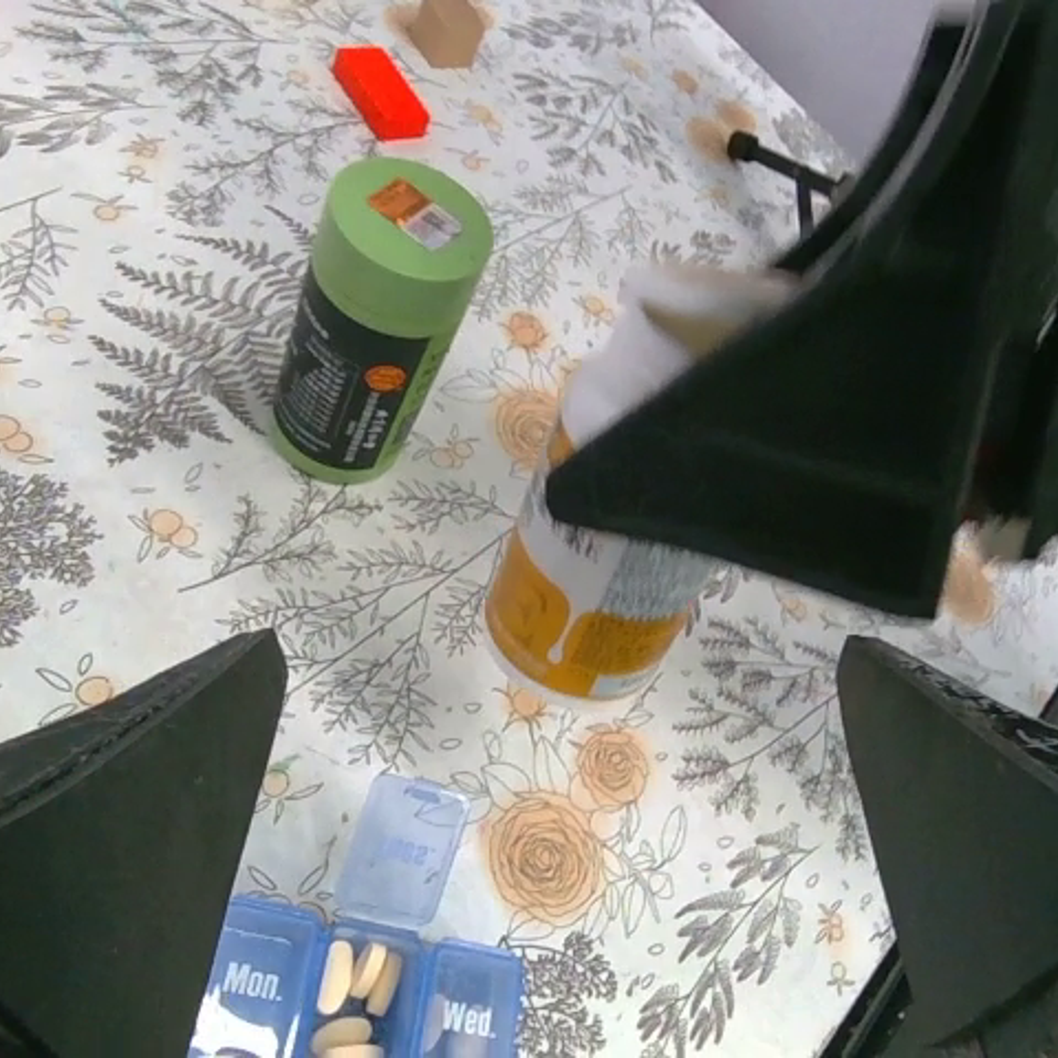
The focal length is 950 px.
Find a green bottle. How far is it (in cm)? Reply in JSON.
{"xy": [404, 230], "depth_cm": 26.9}
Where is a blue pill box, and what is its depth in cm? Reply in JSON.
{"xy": [450, 1019], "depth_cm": 24.9}
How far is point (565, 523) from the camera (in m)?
0.202
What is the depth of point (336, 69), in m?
0.458
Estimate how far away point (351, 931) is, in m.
0.255
